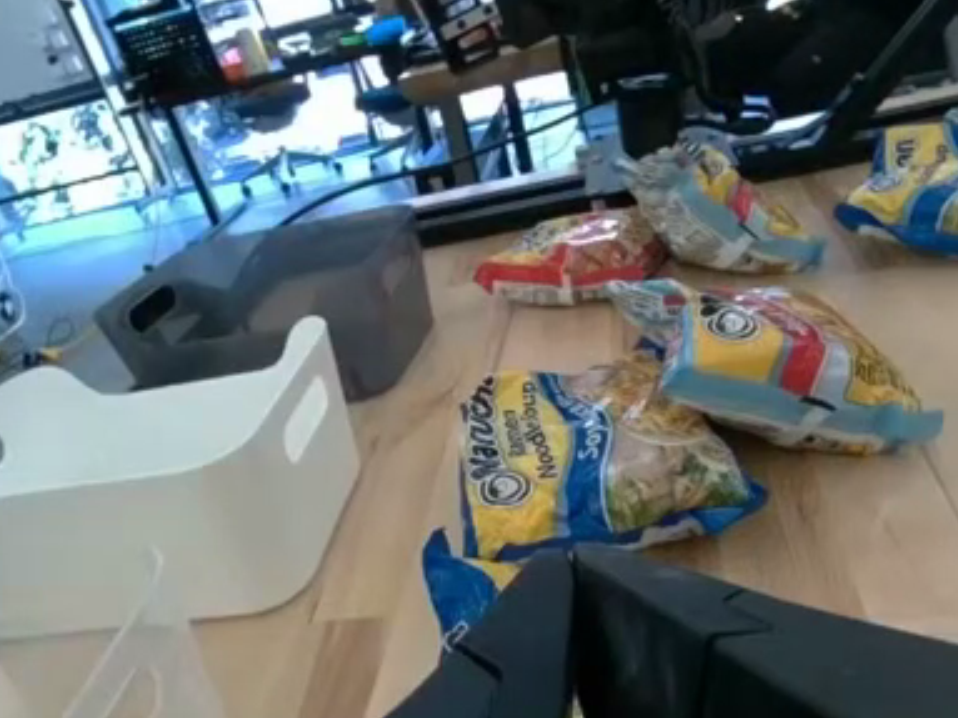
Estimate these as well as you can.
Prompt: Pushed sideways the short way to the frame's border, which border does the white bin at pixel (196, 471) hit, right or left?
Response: left

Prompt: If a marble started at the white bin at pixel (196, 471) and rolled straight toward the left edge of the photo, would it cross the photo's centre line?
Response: no

